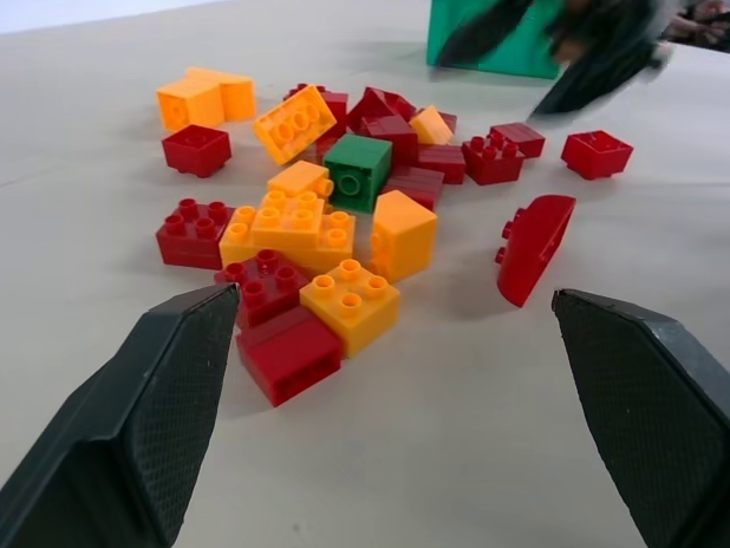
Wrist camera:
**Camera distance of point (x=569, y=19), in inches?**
Close to 9.9 in.

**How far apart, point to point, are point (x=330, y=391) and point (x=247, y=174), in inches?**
roughly 6.9 in

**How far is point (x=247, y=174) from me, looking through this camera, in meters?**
It's 0.298 m away.

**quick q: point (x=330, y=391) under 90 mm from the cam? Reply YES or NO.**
NO

